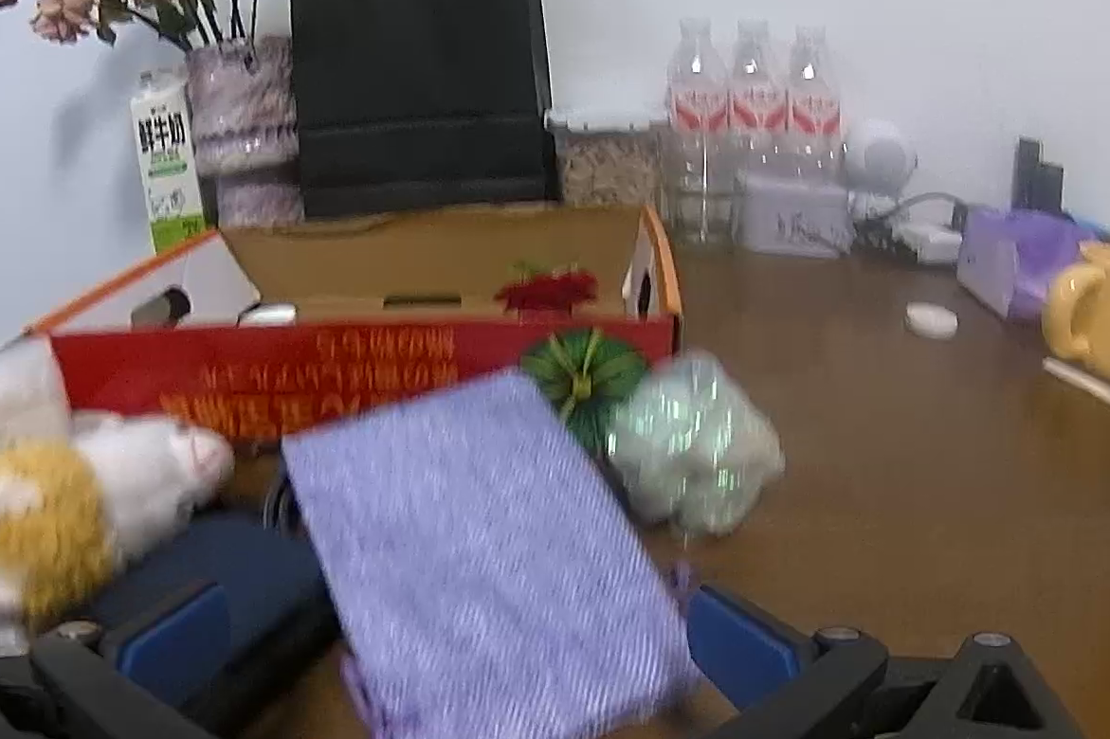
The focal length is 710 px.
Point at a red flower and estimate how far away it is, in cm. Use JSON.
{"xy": [548, 289], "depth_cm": 41.4}
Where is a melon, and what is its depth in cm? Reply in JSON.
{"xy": [584, 377], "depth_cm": 27.3}
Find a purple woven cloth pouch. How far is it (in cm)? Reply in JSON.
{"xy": [489, 571], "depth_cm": 21.1}
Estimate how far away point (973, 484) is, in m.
0.258
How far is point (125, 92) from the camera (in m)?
0.806
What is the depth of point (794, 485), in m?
0.276
